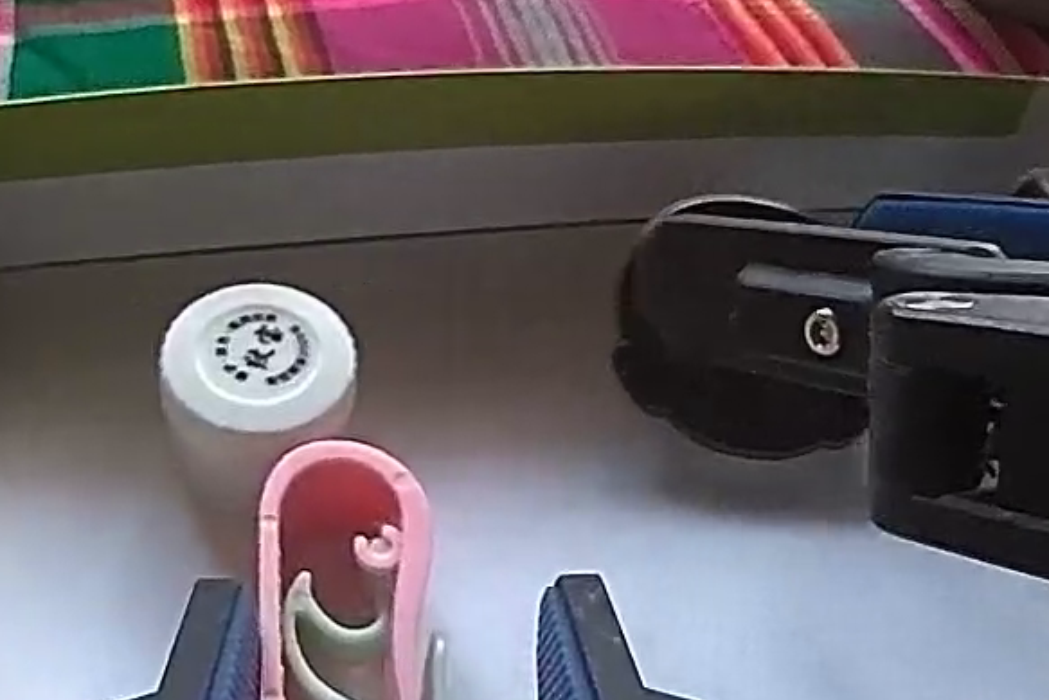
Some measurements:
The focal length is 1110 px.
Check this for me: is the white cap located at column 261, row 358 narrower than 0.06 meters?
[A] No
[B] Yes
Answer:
[B] Yes
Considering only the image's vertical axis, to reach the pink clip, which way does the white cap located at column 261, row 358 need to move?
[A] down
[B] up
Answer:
[A] down
